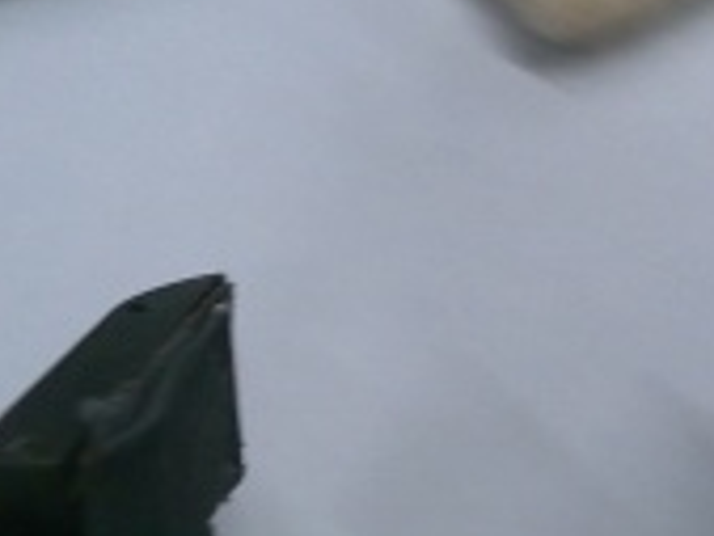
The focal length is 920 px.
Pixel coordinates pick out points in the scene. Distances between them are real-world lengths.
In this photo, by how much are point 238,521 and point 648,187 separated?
0.270 feet

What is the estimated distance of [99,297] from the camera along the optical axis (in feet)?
0.488

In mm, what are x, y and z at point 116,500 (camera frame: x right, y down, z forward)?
(-17, 17, 69)

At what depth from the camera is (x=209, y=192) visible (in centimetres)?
15.7

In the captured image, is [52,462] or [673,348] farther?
[673,348]

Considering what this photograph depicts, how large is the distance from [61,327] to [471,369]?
0.207 ft

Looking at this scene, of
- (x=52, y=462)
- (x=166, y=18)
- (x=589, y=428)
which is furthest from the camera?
(x=166, y=18)

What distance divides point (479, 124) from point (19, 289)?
3.10 inches

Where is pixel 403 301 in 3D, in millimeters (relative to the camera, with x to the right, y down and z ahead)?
(8, 5, 141)

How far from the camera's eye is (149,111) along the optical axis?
0.548 feet

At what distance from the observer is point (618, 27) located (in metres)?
0.163

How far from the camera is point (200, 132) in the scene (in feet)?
0.536

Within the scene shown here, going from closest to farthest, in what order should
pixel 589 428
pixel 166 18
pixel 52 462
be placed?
1. pixel 52 462
2. pixel 589 428
3. pixel 166 18

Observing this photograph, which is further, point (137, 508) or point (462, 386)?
point (462, 386)

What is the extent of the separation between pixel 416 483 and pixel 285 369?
26mm

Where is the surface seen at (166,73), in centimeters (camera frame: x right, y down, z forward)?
(-3.3, -3.5, 17.1)

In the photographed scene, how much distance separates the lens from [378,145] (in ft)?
0.517

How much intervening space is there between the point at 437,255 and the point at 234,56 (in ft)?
0.186

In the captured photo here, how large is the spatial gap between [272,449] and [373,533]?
0.063ft

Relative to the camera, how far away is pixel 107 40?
0.580 feet

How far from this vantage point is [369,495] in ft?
0.416

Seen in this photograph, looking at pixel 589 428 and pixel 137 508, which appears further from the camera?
pixel 589 428

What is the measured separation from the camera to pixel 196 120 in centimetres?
16.5
